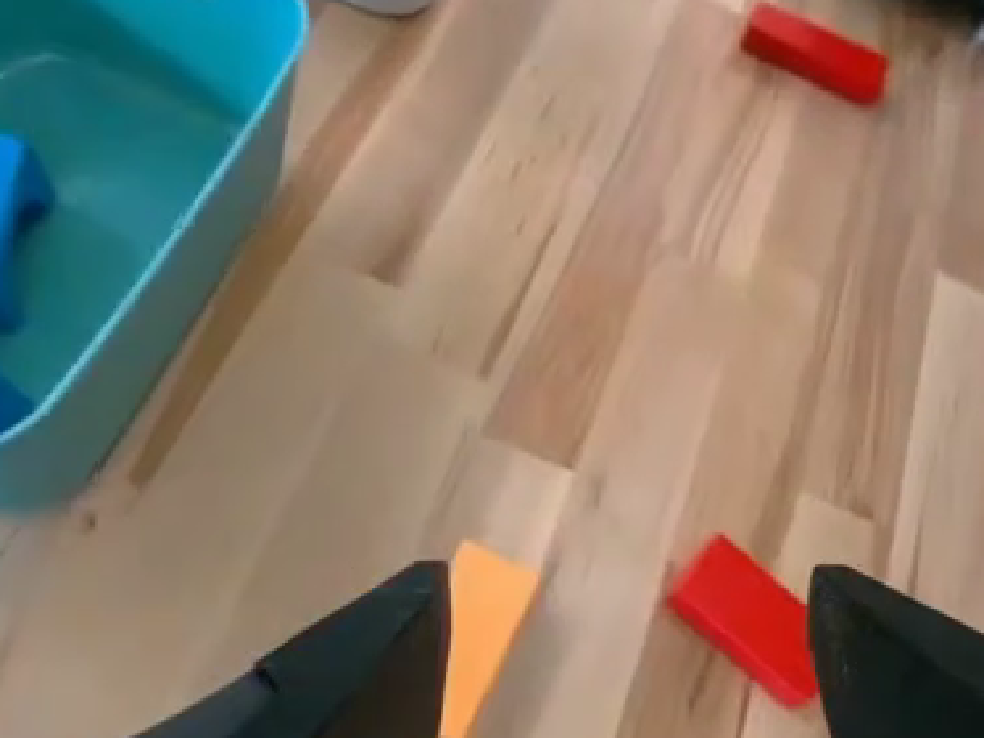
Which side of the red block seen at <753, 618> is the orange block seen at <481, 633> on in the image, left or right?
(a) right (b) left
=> b
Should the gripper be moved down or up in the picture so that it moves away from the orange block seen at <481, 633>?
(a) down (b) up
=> b
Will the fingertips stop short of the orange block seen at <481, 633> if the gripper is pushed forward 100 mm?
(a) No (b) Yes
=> b
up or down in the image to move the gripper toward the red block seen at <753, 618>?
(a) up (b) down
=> b
